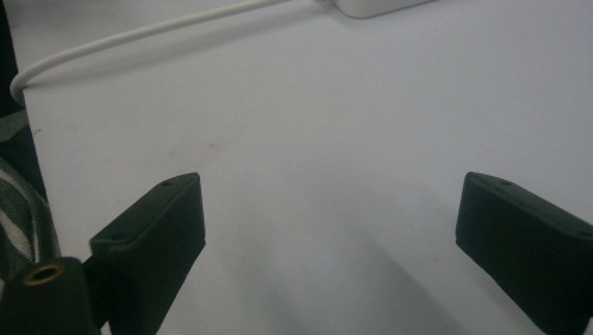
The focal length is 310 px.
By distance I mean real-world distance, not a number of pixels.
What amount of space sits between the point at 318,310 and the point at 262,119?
4.34 inches

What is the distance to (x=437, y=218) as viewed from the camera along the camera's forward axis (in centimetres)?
13.2

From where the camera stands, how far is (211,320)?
115 mm

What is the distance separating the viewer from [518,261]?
72 mm

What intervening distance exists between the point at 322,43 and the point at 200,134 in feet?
0.376

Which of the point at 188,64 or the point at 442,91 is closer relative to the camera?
the point at 442,91

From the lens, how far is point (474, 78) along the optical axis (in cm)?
18.5

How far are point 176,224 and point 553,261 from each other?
0.084 metres

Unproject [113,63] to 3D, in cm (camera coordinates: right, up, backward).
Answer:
(-14.3, 8.2, -23.7)

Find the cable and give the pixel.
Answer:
(139, 32)

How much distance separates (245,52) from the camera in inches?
8.98

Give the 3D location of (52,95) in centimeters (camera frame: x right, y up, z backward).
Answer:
(-17.5, 5.2, -21.7)

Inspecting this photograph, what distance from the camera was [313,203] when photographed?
14.3 centimetres

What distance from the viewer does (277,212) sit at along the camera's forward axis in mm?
141

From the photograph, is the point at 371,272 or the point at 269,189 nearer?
the point at 371,272

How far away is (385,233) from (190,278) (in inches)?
3.29

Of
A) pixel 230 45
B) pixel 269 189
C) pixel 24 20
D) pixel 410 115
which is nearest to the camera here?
pixel 269 189

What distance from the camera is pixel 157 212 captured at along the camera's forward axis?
0.068 meters
